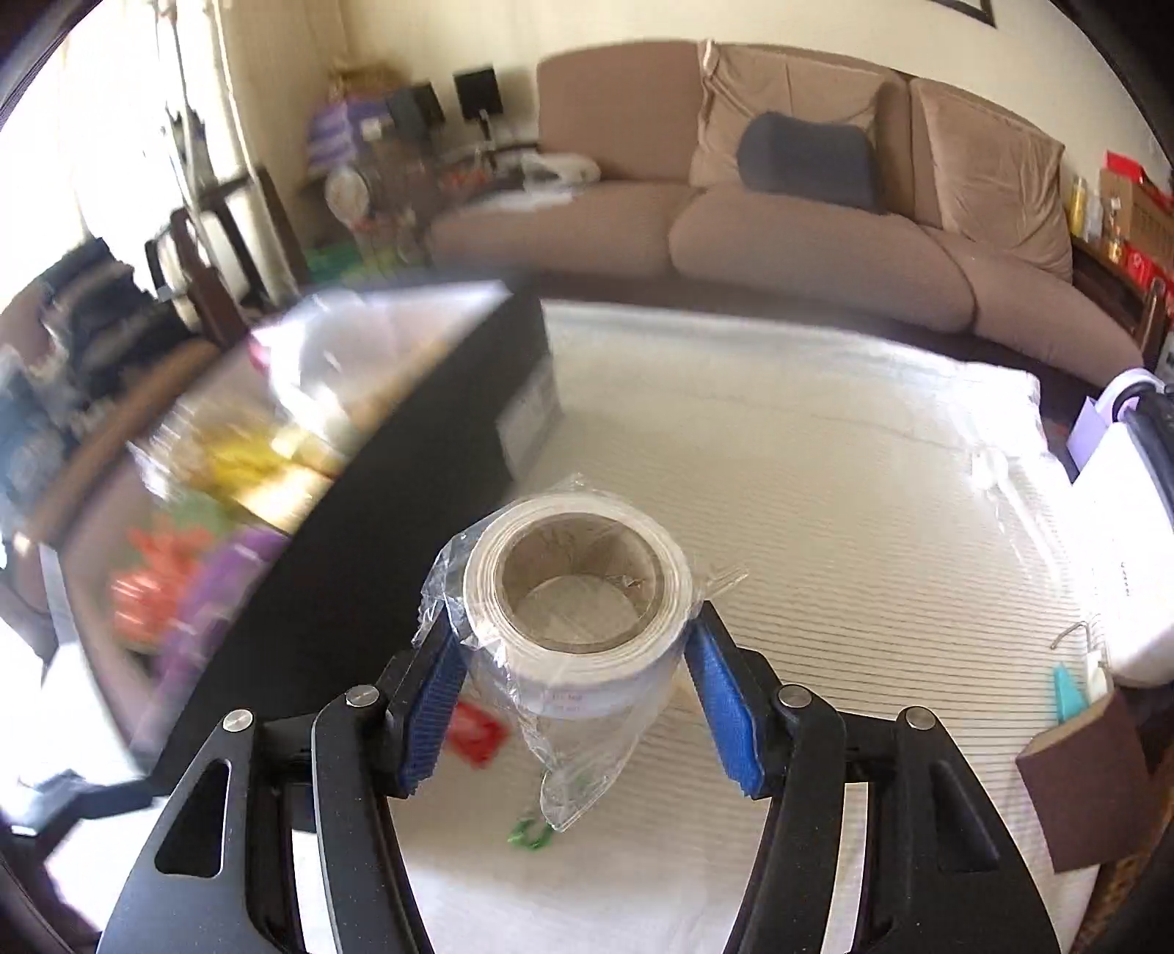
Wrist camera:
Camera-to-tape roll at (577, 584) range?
Roughly 118 mm.
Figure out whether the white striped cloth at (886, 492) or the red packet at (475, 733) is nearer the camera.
The red packet.
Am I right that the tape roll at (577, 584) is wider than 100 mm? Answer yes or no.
No.
